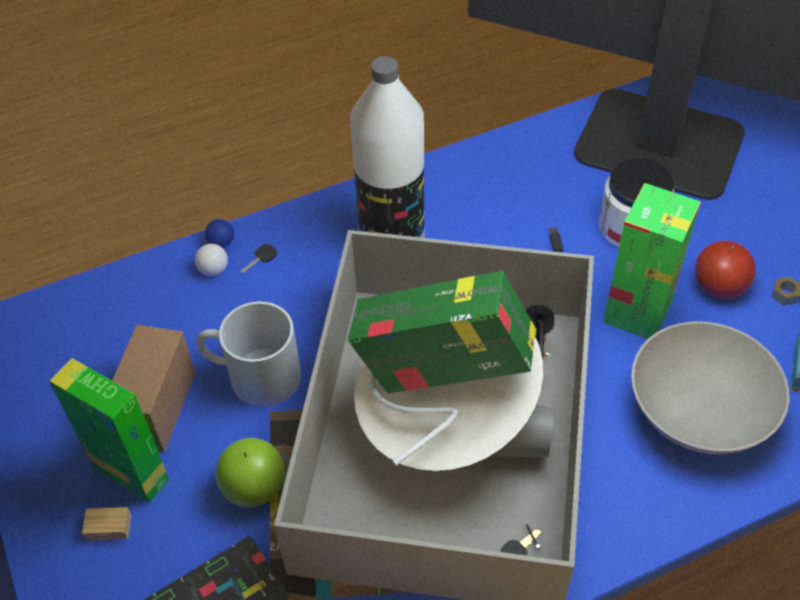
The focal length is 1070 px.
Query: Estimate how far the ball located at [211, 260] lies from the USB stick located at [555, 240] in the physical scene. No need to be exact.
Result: 0.5 meters
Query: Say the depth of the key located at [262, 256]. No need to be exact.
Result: 1.4 meters
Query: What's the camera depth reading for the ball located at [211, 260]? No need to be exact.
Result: 1.4 meters
